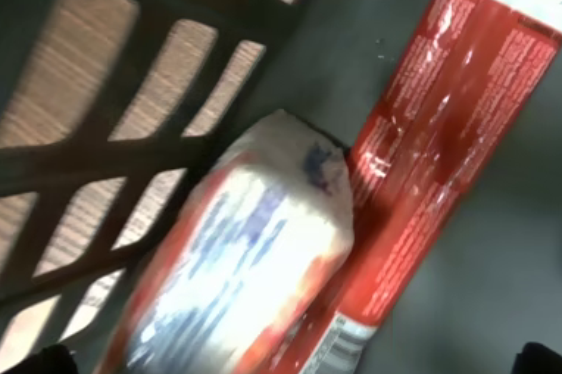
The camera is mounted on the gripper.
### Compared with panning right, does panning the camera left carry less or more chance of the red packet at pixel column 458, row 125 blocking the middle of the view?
less

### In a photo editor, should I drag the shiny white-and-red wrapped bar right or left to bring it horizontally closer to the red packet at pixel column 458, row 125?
right

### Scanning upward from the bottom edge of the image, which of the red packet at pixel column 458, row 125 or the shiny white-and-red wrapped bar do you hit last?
the red packet

